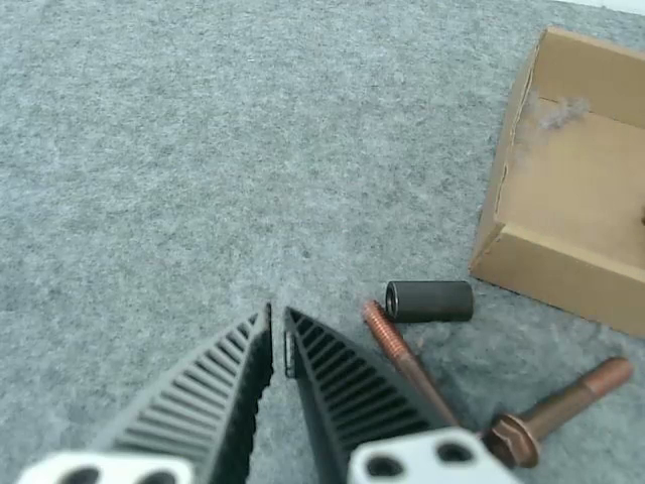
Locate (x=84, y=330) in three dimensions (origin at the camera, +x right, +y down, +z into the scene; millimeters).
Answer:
(-98, 35, 188)

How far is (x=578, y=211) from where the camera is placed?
0.225m

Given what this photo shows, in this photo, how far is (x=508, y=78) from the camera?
28.5cm

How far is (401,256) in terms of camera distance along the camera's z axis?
213mm

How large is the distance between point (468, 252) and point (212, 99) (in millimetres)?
168

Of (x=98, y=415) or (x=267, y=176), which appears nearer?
(x=98, y=415)

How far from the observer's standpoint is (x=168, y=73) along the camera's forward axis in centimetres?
27.7

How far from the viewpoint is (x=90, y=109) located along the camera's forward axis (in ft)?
0.853

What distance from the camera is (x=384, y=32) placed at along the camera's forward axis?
30.5cm

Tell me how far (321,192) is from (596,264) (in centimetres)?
12.5

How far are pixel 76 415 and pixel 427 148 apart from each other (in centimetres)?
20.6

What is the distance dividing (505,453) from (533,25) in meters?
0.283

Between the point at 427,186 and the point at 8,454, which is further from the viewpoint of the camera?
the point at 427,186

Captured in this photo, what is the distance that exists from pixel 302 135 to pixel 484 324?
13.7 cm

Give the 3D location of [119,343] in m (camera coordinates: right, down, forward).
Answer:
(-0.083, 0.040, 0.186)

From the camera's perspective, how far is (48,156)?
0.241 m

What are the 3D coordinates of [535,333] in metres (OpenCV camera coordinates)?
(0.090, 0.037, 0.192)

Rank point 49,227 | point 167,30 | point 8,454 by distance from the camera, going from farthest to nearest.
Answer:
point 167,30, point 49,227, point 8,454

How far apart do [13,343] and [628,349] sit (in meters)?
0.255

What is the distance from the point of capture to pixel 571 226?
0.222 meters

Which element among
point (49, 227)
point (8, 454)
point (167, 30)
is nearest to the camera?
point (8, 454)

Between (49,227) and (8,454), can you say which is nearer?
(8,454)

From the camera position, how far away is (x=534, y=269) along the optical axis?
0.192 metres
